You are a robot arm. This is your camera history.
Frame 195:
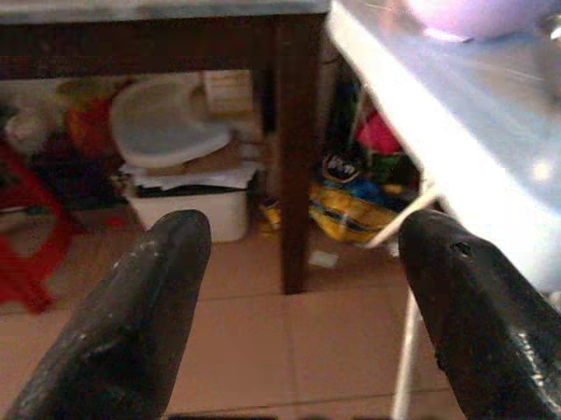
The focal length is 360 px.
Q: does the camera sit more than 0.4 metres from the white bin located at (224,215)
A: Yep.
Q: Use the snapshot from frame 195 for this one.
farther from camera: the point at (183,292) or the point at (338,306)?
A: The point at (338,306).
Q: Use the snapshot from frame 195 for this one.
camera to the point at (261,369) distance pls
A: ~0.812 metres.
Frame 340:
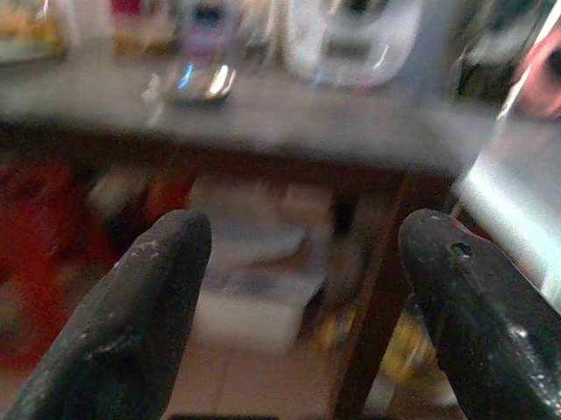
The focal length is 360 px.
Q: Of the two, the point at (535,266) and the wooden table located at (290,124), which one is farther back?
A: The wooden table located at (290,124).
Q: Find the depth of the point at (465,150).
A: ~0.452 metres.
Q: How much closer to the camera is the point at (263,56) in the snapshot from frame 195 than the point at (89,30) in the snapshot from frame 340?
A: 0.232 metres.
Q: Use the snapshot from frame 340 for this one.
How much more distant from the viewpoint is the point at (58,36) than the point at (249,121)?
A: ~0.204 metres.
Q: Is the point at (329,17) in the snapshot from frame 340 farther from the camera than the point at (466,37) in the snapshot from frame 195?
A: Yep.
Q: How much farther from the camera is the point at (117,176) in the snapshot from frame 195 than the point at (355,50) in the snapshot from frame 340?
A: 0.389 metres.
